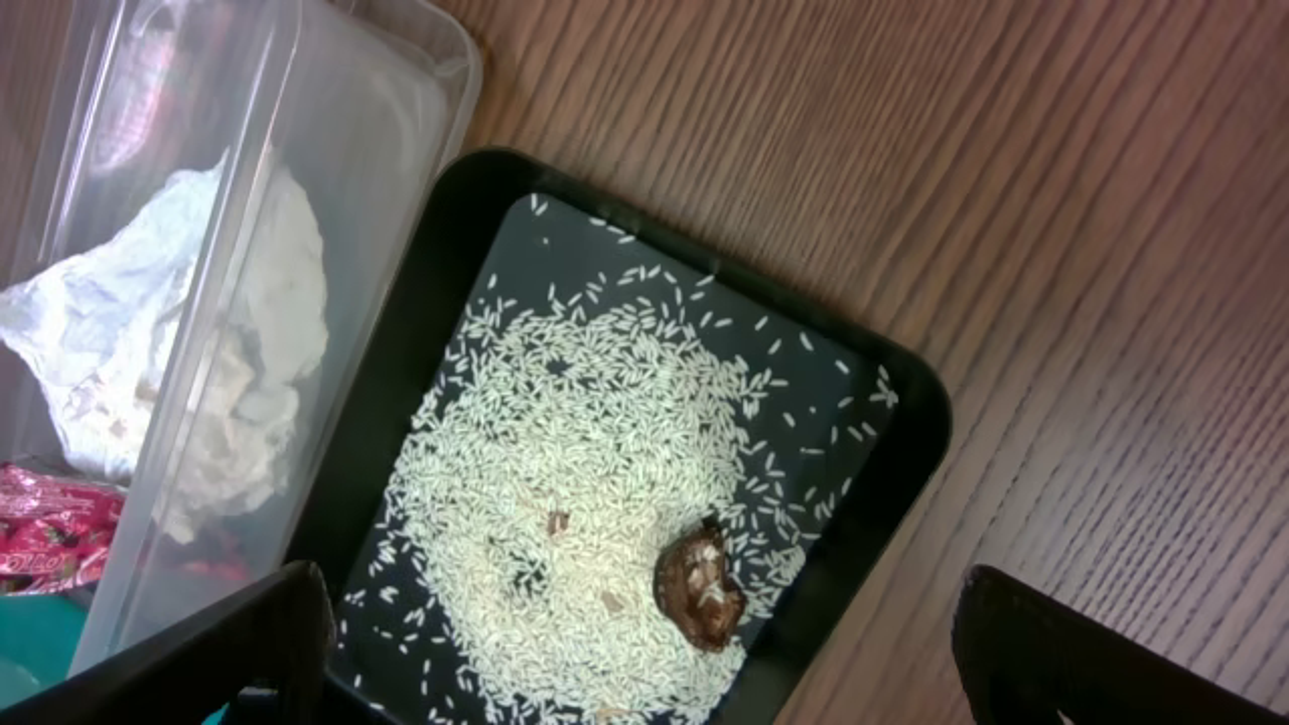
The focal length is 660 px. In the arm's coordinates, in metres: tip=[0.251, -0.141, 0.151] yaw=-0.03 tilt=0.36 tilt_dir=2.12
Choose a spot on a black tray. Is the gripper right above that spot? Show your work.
Black tray: pixel (490, 184)
Spot straight below the gripper: (724, 399)
Gap right in the image ≈ -0.085 m
Gap up in the image ≈ 0.080 m
Image right, in the arm's axes = (cos(yaw), sin(yaw)) = (cos(-0.03), sin(-0.03)) = (1.000, -0.030)
Image up, in the arm's axes = (-sin(yaw), cos(yaw)) = (0.030, 1.000)
Move = gap right × image right + gap up × image up = -0.085 × (1.000, -0.030) + 0.080 × (0.030, 1.000) = (-0.083, 0.083) m
Goal = tip + move = (0.251, -0.141) + (-0.083, 0.083) = (0.168, -0.058) m
Length of the move = √((-0.083)² + 0.083²) = 0.117 m
Lined up (within 0.02 m)? 0.117 ≥ 0.02, so no
